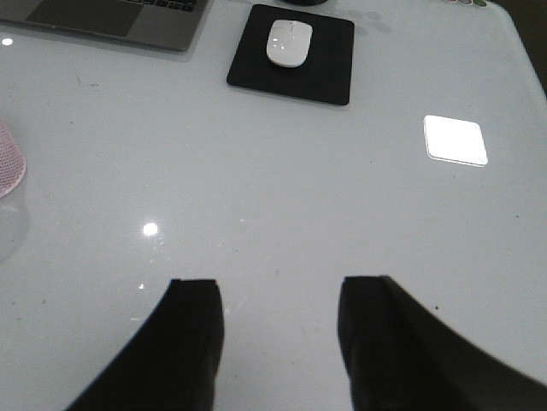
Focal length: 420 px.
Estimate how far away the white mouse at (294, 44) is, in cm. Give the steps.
Physical size ≈ 5.6 cm
Endpoints: (269, 38), (308, 48)
Size in pixels = sqrt((308 - 269)^2 + (48 - 38)^2) = 40 px
Depth = focal length * physical size / size in pixels = 420 * 5.6 / 40 = 58.8 cm
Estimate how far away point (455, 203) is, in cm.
47.1
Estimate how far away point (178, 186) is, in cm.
44.4
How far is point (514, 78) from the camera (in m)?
0.629
